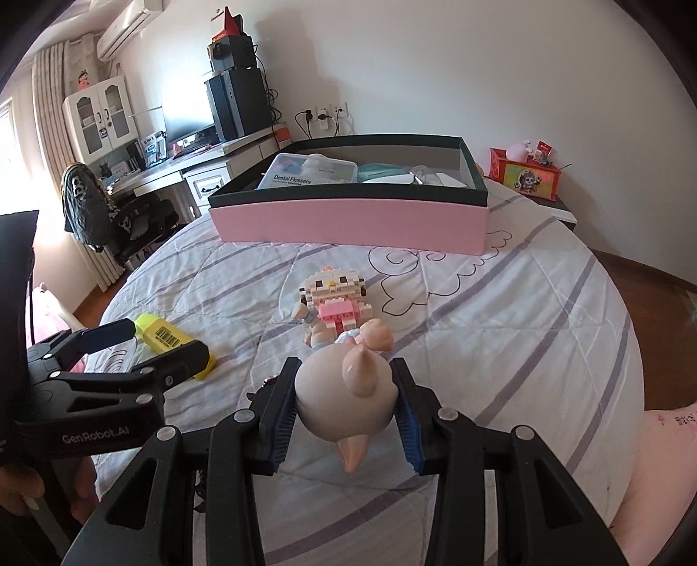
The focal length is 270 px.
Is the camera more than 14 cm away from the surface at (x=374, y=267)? Yes
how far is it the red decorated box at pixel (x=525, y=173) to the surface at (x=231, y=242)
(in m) 1.22
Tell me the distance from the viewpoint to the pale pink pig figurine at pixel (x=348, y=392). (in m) 0.08
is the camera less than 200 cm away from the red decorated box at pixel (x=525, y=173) Yes
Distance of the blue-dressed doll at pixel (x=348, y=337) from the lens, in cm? 11
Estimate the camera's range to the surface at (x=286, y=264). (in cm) 23
